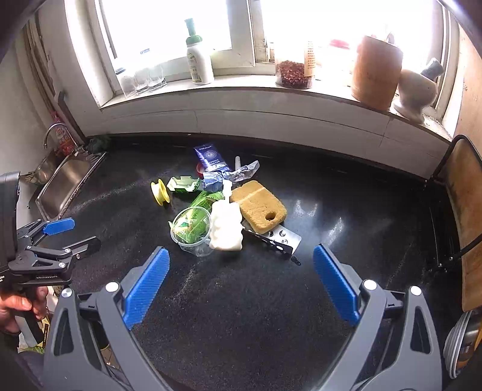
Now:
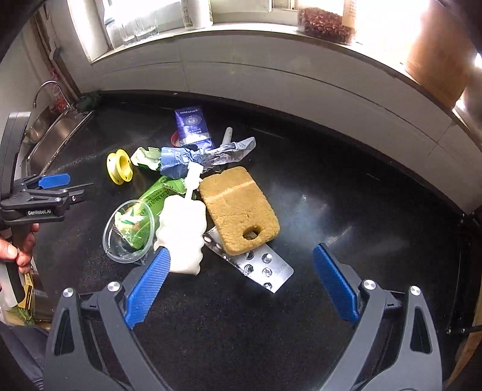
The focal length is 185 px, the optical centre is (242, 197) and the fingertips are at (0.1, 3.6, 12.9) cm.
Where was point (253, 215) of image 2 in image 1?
[269, 206]
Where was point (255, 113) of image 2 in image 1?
[254, 144]
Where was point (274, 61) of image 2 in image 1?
[263, 107]
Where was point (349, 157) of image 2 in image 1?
[324, 163]
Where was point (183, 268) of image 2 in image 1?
[232, 245]
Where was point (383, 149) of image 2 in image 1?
[345, 151]
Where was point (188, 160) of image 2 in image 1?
[222, 179]
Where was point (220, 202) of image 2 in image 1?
[247, 202]
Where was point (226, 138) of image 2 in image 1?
[237, 164]
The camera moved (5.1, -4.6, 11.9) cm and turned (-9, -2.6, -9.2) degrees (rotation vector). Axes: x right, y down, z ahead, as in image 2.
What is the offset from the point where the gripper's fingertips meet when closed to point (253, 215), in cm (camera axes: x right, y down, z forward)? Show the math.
In image 1: (269, 206)
Lens distortion: small
Corrected for the turn = (269, 206) rotated by (9, 2.6, 9.2) degrees = (278, 182)
Parallax in y = 182 - 215 = -33 px
Pixels from centre = 182 - 197 = -15 px
Depth = (focal length * move down - pixels from centre * move ahead) / parallax = (185 * (-4.6) - (-15) * 11.9) / (-33) = (-851 - (-178.5)) / (-33) = -672.5 / (-33) = 20.4 cm
Right of the camera = (x - centre x) * depth / focal length = (253 - 242) * 20.4 / 185 = 1.2 cm
Down from the camera = (y - centre y) * depth / focal length = (215 - 197) * 20.4 / 185 = 2.0 cm
Offset = (right, down, depth) - fingertips = (1.2, 2.0, 20.4) - (0.1, 3.6, 12.9) = (1.1, -1.6, 7.5) cm
Between the fingers? no
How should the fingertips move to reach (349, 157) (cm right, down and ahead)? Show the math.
In image 1: (324, 163)
Lens distortion: too large to triangulate
Estimated depth ≈ 25.7 cm
Right of the camera ≈ 17.3 cm
Down from the camera ≈ -6.4 cm
Offset = (right, down, depth) - fingertips = (17.3, -6.4, 25.7) - (0.1, 3.6, 12.9) = (17.2, -10.0, 12.8) cm
Between the fingers? no
